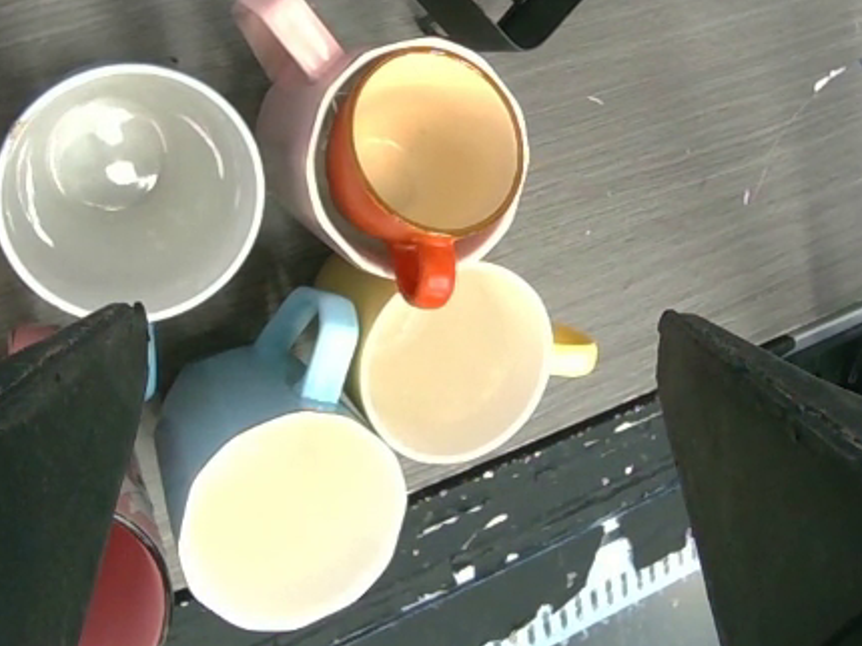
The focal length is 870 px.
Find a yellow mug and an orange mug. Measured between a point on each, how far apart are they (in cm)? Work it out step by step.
Yellow mug: pixel (454, 366), depth: about 33.2 cm
Orange mug: pixel (429, 129), depth: about 28.6 cm
Offset across the image: about 8.6 cm
Depth offset = 33.2 - 28.6 = 4.6 cm
Distance = sqrt(offset across the image^2 + depth offset^2) = sqrt(8.6^2 + 4.6^2) = 9.8 cm
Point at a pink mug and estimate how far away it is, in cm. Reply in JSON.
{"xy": [311, 69], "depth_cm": 28.7}
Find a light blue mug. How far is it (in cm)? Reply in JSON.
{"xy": [281, 476], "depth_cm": 29.8}
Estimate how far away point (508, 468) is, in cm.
47.5
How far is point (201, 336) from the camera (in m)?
0.390
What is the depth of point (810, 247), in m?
0.539
